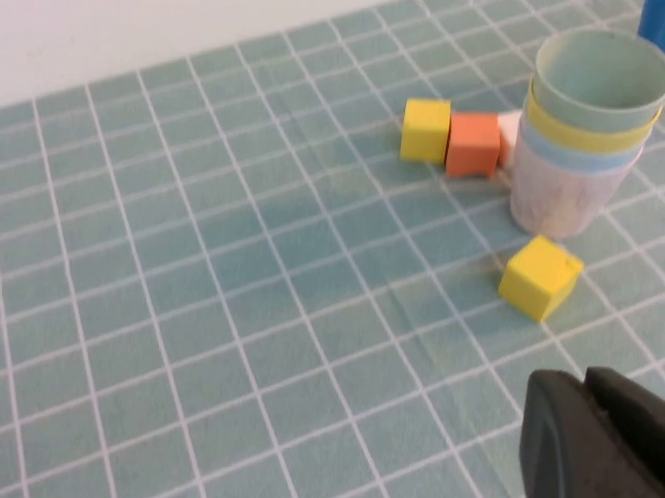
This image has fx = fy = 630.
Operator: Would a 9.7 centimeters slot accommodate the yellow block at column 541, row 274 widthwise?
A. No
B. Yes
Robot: B
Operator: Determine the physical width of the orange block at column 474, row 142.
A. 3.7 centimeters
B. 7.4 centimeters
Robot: A
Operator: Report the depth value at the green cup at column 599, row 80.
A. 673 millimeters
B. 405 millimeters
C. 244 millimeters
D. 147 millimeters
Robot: B
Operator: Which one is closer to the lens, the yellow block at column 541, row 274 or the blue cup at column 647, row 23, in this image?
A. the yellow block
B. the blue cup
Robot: A
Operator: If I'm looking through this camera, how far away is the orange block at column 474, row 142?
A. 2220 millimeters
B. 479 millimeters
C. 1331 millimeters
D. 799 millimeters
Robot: B
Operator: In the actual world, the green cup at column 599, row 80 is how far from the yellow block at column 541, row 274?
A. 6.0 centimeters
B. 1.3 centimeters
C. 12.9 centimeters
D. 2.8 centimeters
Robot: C
